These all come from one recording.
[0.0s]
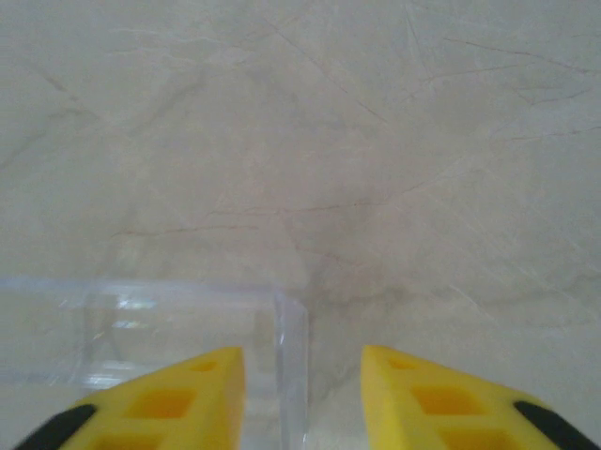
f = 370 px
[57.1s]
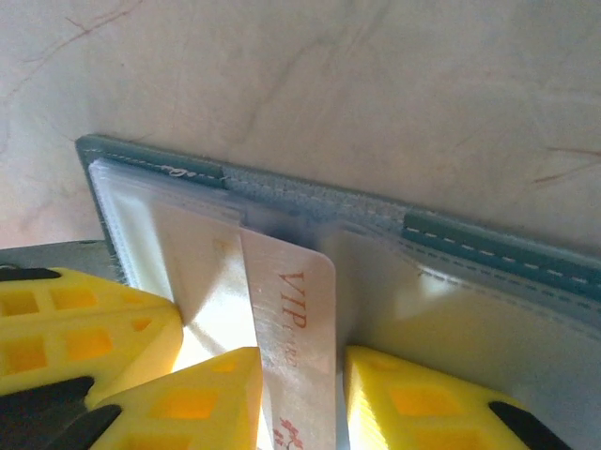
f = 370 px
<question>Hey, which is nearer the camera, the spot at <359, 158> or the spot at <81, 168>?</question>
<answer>spot at <359, 158></answer>
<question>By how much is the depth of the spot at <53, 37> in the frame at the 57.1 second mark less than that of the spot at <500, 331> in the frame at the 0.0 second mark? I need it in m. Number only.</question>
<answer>0.05</answer>
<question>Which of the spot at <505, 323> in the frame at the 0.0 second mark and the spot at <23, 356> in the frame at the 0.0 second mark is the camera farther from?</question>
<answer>spot at <23, 356> in the frame at the 0.0 second mark</answer>
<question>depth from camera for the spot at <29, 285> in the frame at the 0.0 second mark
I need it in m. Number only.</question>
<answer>0.17</answer>
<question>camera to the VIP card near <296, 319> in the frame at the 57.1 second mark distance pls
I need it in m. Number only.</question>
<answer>0.09</answer>
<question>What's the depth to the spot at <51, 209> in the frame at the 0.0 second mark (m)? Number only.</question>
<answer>0.17</answer>
